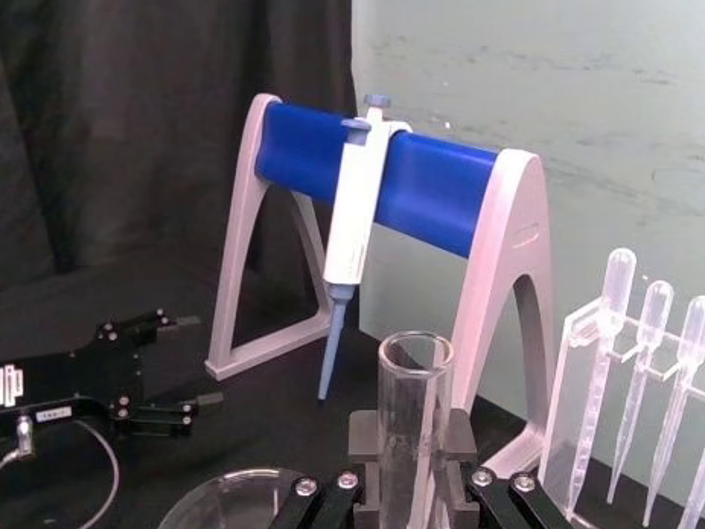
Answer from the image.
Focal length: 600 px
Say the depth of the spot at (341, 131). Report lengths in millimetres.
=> That's 465 millimetres.
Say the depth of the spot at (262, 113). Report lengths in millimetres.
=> That's 541 millimetres.
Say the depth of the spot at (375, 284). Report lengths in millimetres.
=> That's 1107 millimetres.
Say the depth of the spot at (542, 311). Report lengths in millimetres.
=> That's 423 millimetres.
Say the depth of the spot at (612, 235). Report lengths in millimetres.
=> That's 740 millimetres.
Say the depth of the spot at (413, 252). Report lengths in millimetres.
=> That's 1008 millimetres.
